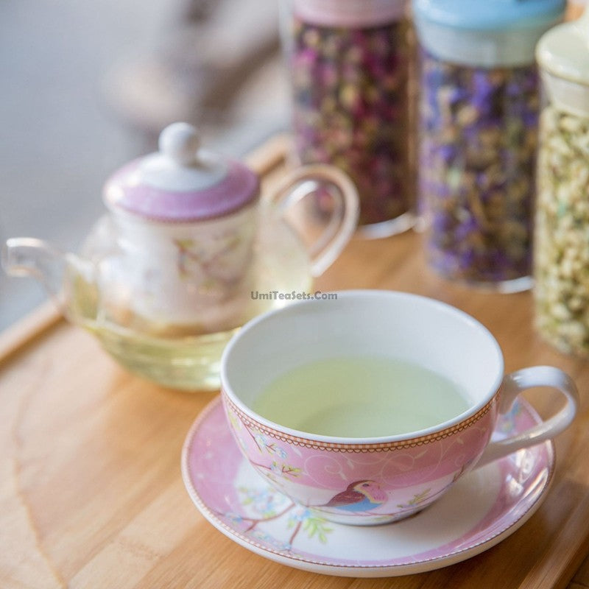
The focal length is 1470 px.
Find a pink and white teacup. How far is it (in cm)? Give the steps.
Pixel: (392, 456)
Edge pixels: (224, 403), (578, 403)
Span in the image = 578 - 224 = 354 px
Physical span ~ 12.3 cm
Depth = focal length * physical span / span in the image = 1470 * 12.3 / 354 = 51.1 cm
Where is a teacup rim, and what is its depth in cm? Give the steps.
Pixel: (368, 441)
Edge pixels: (222, 377), (501, 383)
Span in the image = sqrt((501 - 222)**2 + (383 - 377)**2) = 279 px
Physical span ~ 9.2 cm
Depth = focal length * physical span / span in the image = 1470 * 9.2 / 279 = 48.5 cm
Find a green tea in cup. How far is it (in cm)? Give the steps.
Pixel: (360, 397)
Edge pixels: (255, 400), (466, 397)
Span in the image = sqrt((466 - 255)**2 + (400 - 397)**2) = 211 px
Physical span ~ 7.9 cm
Depth = focal length * physical span / span in the image = 1470 * 7.9 / 211 = 55.0 cm
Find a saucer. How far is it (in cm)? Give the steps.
Pixel: (364, 545)
Edge pixels: (194, 501), (535, 509)
Span in the image = sqrt((535 - 194)**2 + (509 - 501)**2) = 341 px
Physical span ~ 12.1 cm
Depth = focal length * physical span / span in the image = 1470 * 12.1 / 341 = 52.2 cm
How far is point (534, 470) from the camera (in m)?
0.533
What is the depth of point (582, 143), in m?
0.574
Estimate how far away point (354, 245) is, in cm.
72.5
